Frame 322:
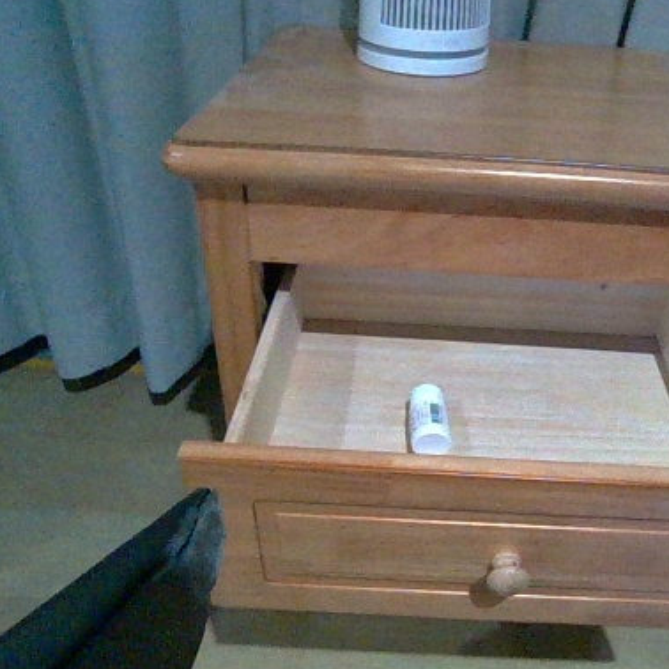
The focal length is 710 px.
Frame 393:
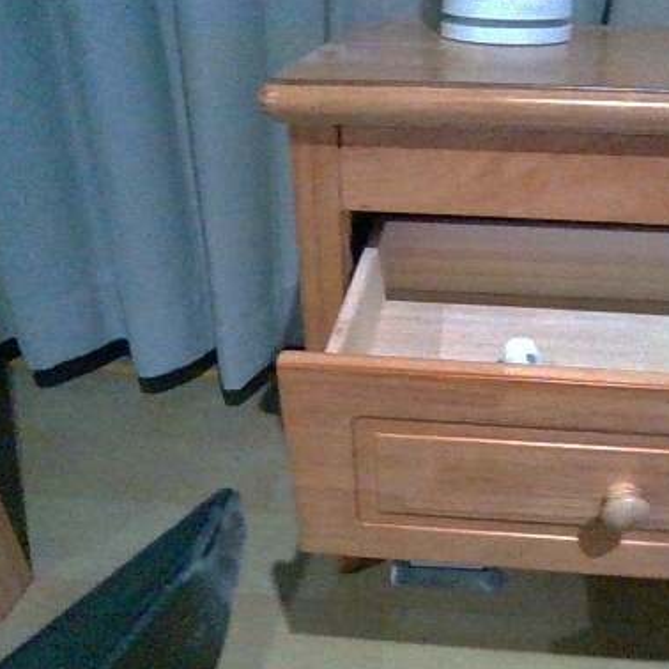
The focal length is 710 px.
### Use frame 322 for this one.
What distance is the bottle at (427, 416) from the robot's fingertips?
~42.0 cm

